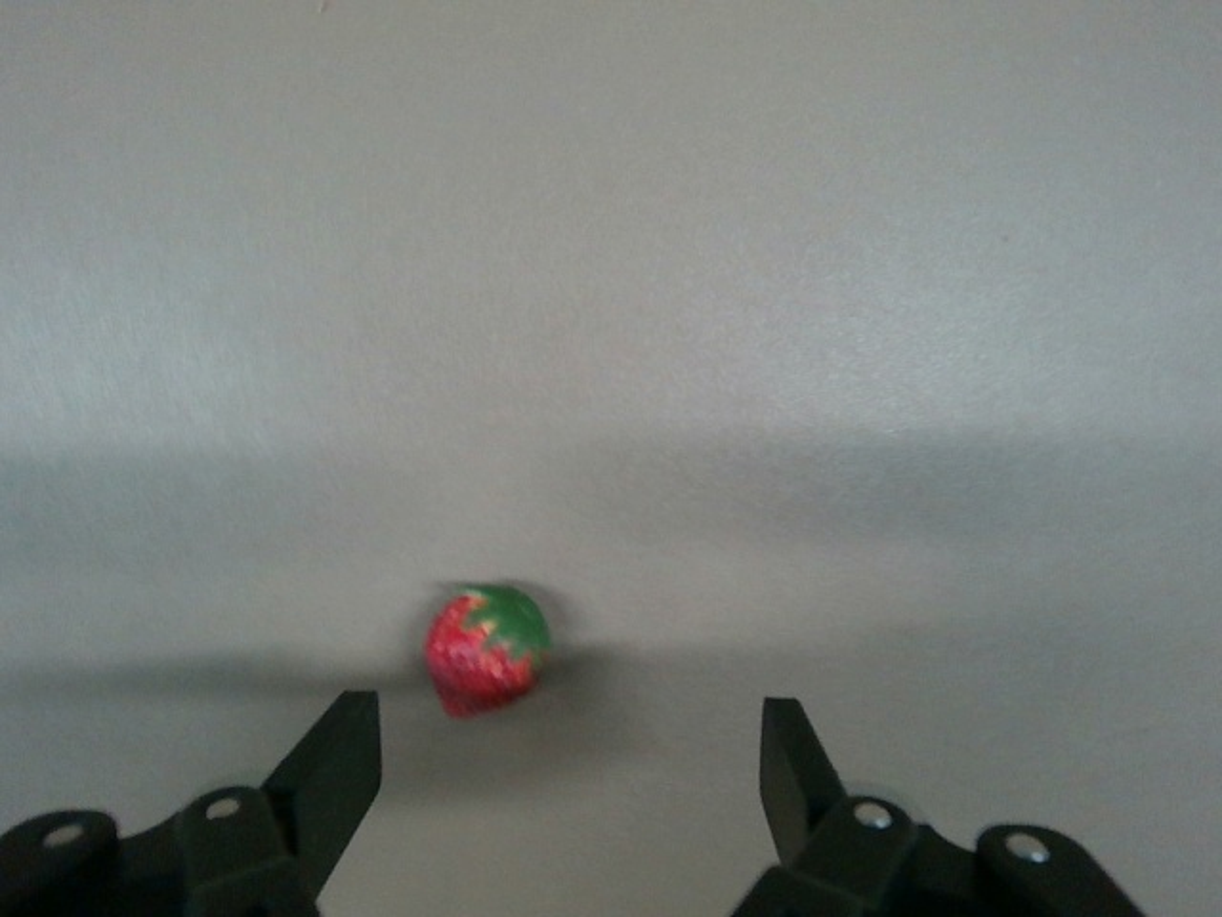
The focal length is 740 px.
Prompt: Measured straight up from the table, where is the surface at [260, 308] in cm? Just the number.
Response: 0.0

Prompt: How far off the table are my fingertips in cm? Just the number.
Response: 4.6

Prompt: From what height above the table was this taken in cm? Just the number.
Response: 20.7

